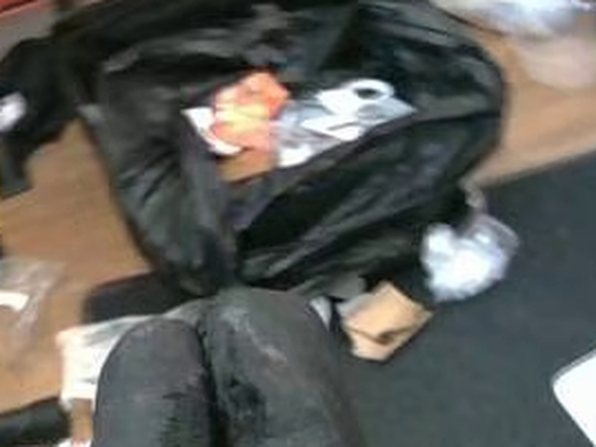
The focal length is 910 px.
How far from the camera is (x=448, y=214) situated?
114.3 centimetres

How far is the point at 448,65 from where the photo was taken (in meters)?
1.13

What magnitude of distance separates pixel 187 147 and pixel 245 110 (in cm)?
15.3

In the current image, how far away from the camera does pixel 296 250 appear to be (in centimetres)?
105.6

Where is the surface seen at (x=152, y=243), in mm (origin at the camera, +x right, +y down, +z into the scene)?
(-163, 22, 995)

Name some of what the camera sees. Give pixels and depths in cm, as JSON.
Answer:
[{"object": "black plastic bag", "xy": [290, 134], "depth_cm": 117.2}]

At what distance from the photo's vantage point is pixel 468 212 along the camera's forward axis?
1.16 meters

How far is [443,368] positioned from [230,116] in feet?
1.34

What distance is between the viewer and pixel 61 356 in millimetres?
1129

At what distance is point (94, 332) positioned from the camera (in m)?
1.13

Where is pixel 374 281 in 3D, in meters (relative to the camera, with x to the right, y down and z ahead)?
(0.089, 0.069, 1.122)

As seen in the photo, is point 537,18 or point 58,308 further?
point 537,18

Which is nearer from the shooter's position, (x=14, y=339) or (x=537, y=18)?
(x=14, y=339)

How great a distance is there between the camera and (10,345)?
1.13 m

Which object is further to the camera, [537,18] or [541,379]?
[537,18]

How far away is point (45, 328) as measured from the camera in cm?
116.5

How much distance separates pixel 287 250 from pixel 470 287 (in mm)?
221

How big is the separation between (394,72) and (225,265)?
1.229 ft
